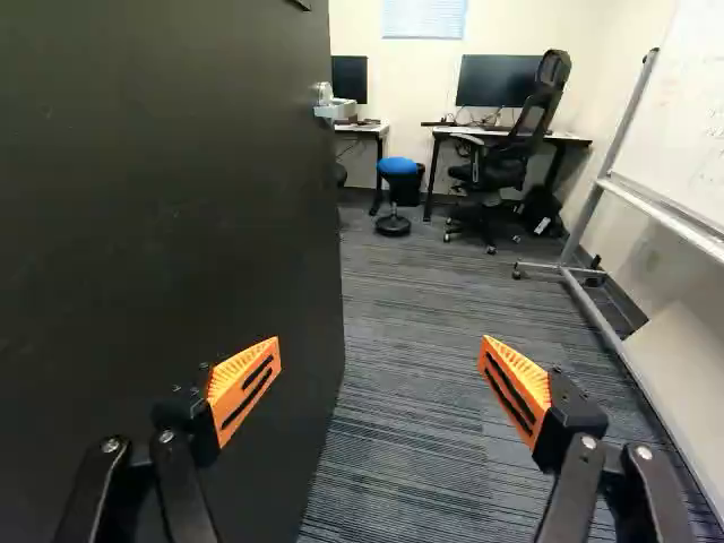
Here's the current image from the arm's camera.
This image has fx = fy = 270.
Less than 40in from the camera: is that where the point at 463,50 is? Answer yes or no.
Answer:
No.
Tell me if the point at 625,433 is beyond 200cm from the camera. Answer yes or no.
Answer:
No.
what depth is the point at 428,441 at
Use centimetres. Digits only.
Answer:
97.5
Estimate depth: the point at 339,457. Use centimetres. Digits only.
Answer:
93.0
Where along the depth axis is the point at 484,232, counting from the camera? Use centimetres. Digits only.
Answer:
230.0
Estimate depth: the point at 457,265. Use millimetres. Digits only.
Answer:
1971
